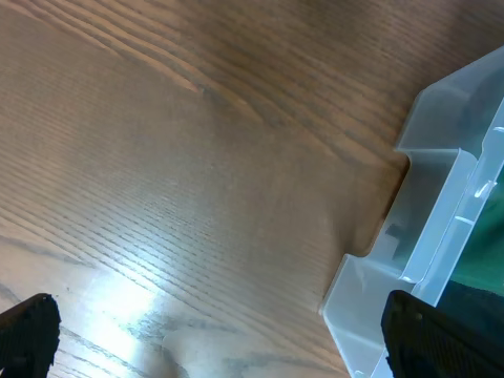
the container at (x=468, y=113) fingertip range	24.4 centimetres.
